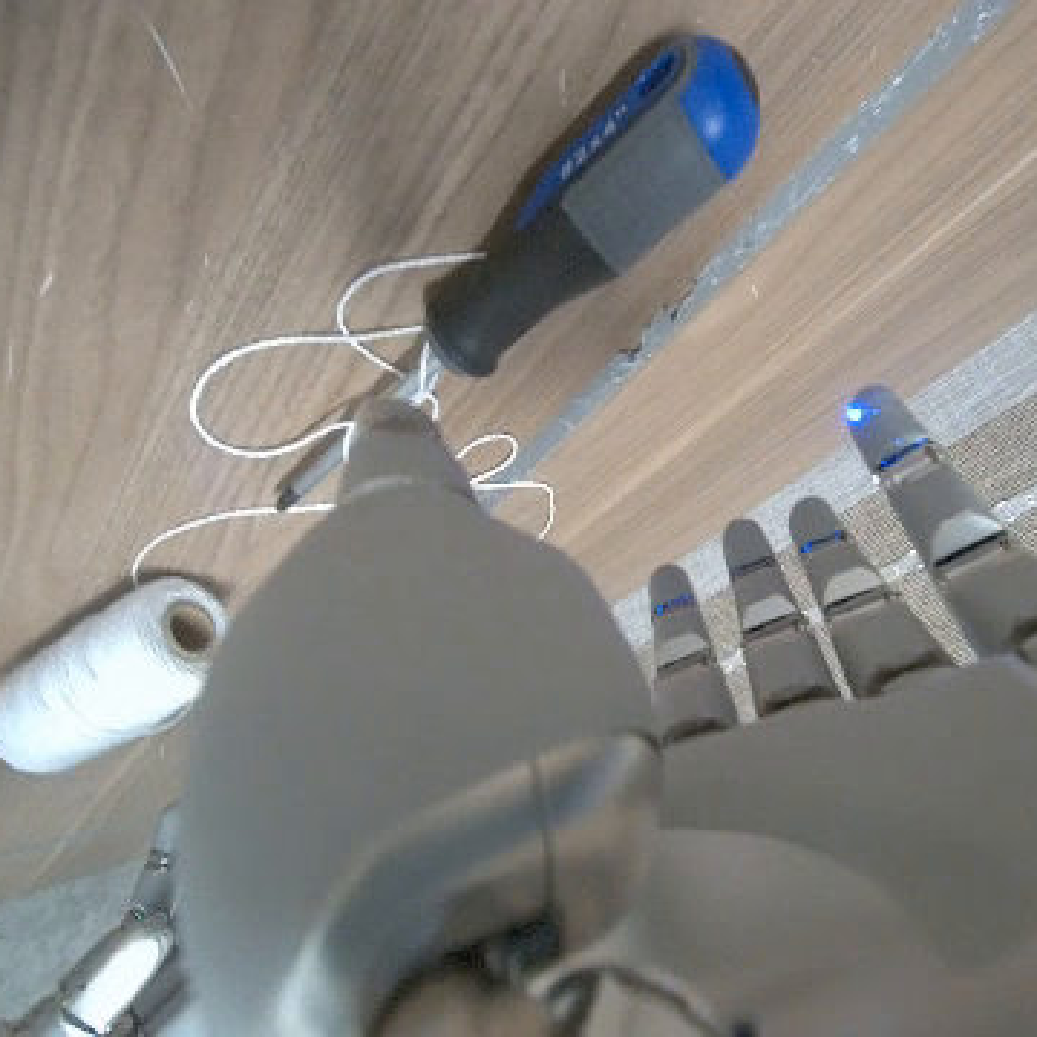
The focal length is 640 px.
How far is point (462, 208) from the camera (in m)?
0.185
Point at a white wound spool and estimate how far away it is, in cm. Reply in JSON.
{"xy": [102, 689], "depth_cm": 28.6}
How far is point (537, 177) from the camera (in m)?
0.186
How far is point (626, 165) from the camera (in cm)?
16.2
